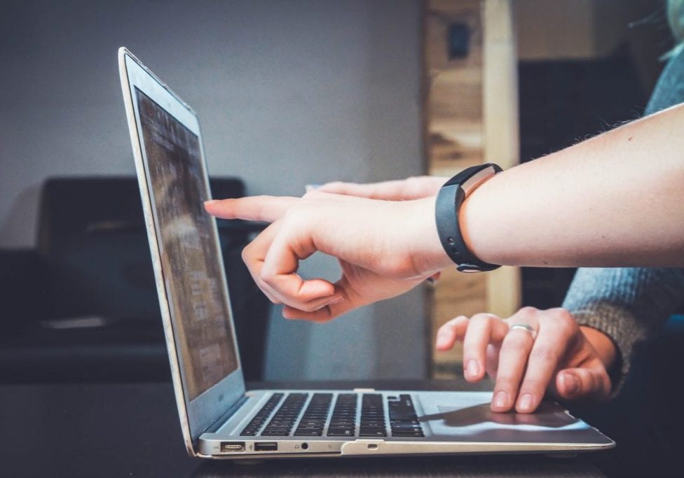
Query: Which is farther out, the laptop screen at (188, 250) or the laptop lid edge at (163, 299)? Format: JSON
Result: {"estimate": "laptop screen"}
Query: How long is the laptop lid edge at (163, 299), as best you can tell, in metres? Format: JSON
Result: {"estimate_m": 0.202}
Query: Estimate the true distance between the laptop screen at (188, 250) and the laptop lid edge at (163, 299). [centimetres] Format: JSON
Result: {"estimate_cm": 6.7}
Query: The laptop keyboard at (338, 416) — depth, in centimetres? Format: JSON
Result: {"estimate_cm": 43.7}
